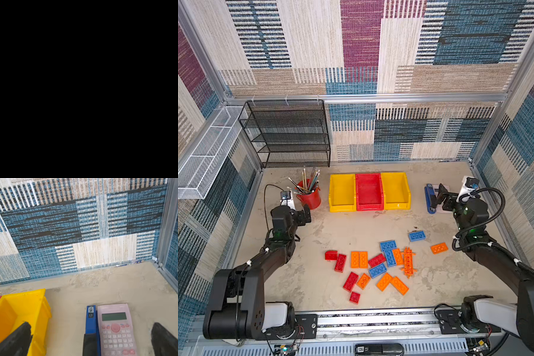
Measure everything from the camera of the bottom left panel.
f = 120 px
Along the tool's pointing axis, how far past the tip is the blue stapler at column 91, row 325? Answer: 4.9 inches
